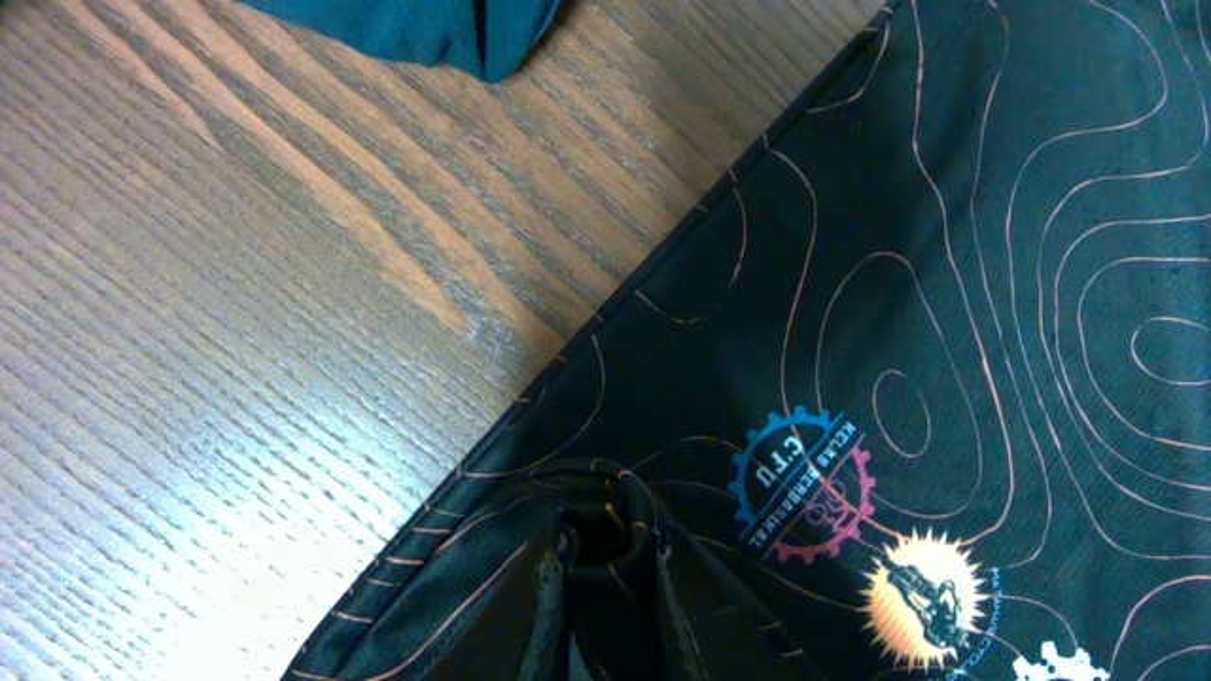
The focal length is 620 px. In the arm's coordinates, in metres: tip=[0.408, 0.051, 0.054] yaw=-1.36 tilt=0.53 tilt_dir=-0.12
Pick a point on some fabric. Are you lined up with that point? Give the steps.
Fabric: pixel (842, 471)
Going straight down, the gripper lands at: (561, 485)
Gap right in the image ~ 0.078 m
Gap up in the image ~ 0.002 m
Image right, in the arm's axes = (cos(yaw), sin(yaw)) = (cos(-1.36), sin(-1.36)) = (0.209, -0.978)
Image up, in the arm's axes = (-sin(yaw), cos(yaw)) = (0.978, 0.209)
Move = gap right * image right + gap up * image up = 0.078 * (0.209, -0.978) + 0.002 * (0.978, 0.209) = (0.018, -0.076) m
New position = tip + move = (0.408, 0.051) + (0.018, -0.076) = (0.426, -0.025) m
Length of the move = sqrt(0.018**2 + (-0.076)**2) = 0.078 m
Lined up (within 0.02 m)? 0.078 >= 0.02, so no
